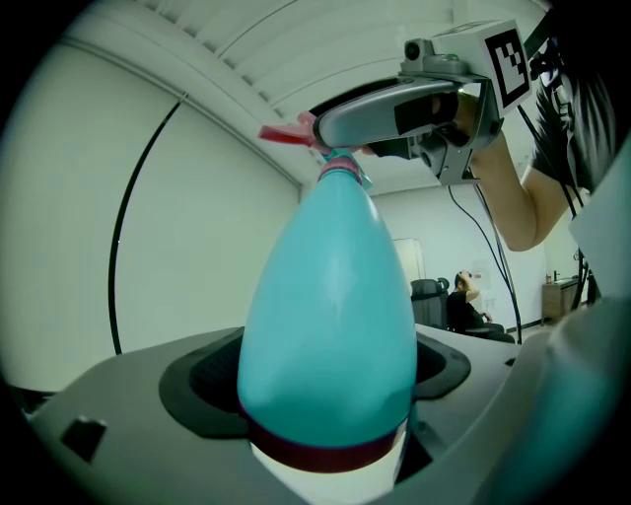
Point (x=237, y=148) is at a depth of one hundred seventeen centimetres.
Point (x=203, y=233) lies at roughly ninety-one centimetres from the camera.
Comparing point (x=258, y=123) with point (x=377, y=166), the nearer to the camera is point (x=258, y=123).
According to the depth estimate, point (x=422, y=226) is two hundred twenty-four centimetres from the camera.
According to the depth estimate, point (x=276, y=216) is one hundred sixty-seven centimetres from the camera.
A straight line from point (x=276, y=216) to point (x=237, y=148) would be eighty-three centimetres long.
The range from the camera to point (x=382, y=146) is fourteen centimetres.
